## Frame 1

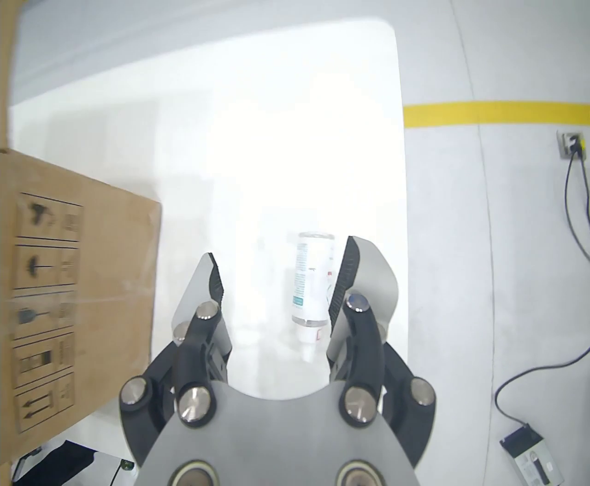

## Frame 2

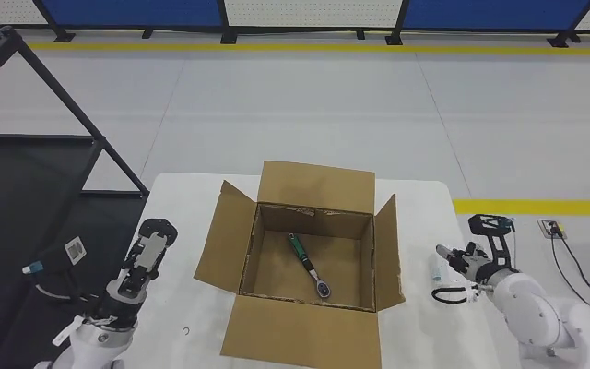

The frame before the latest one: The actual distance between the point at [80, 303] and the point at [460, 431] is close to 120.6 cm.
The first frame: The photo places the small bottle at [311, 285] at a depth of 21.9 cm.
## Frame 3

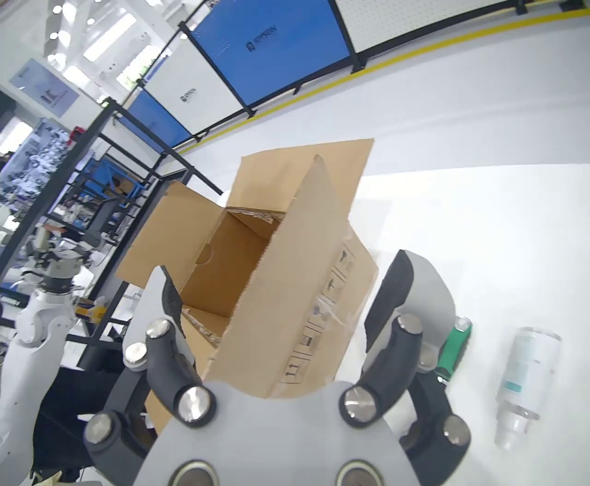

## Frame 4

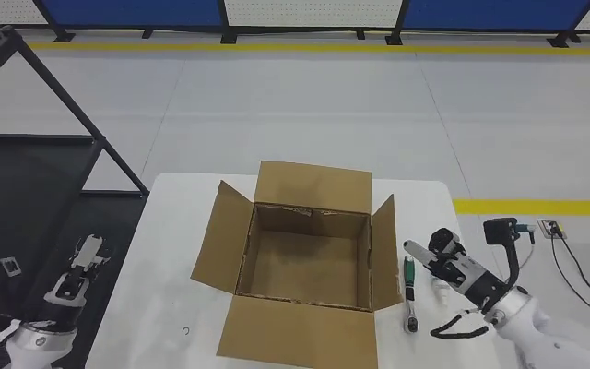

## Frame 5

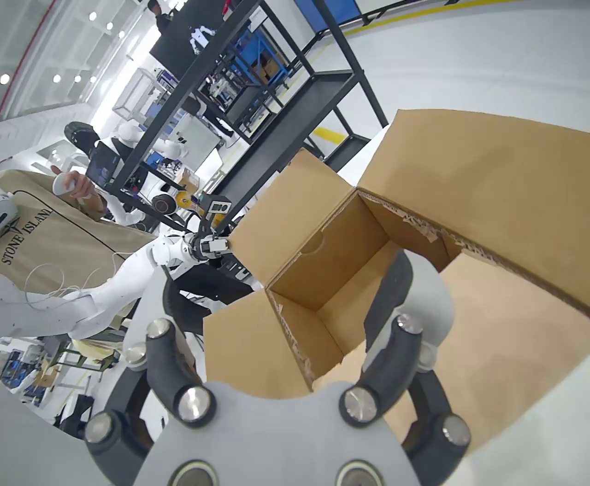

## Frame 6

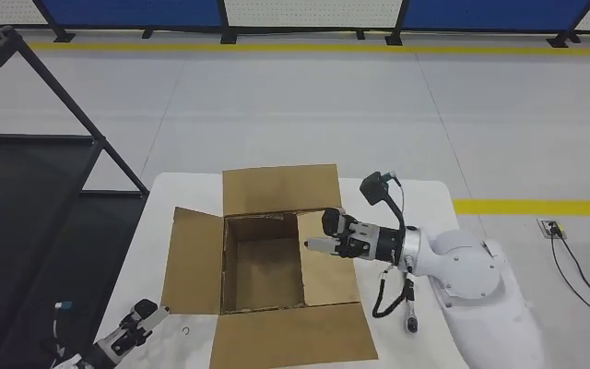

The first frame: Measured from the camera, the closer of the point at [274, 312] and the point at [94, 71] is the point at [274, 312].
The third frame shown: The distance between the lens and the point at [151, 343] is 7.1 cm.
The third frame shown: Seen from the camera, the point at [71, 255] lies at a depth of 47.1 cm.
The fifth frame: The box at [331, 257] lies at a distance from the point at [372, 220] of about 10.1 cm.
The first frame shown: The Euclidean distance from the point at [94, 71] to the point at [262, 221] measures 169.3 cm.
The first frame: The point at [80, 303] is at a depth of 19.8 cm.
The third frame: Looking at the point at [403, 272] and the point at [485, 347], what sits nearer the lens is the point at [403, 272].
